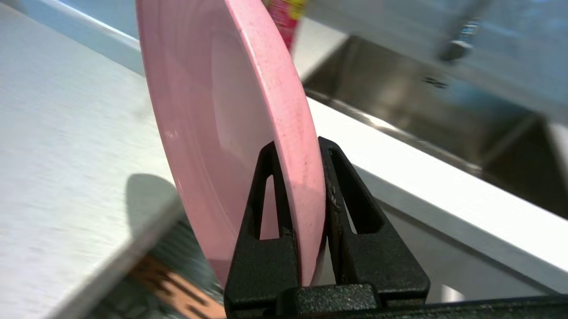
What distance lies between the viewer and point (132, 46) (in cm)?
44.6
